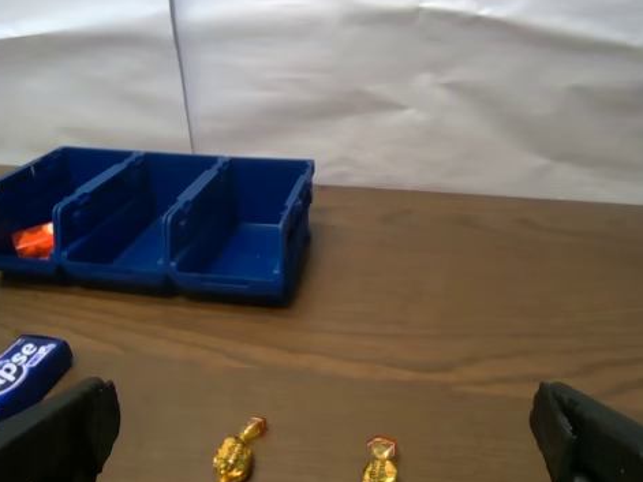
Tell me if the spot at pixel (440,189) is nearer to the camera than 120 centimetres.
yes
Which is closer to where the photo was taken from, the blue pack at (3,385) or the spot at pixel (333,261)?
the blue pack at (3,385)
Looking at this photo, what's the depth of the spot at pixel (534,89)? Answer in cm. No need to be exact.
around 52 centimetres
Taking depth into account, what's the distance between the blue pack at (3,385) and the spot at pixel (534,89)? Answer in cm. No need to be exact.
around 58 centimetres
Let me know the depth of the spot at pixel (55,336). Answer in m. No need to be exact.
around 0.36 metres
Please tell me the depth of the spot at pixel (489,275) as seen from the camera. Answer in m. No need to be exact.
around 0.44 metres
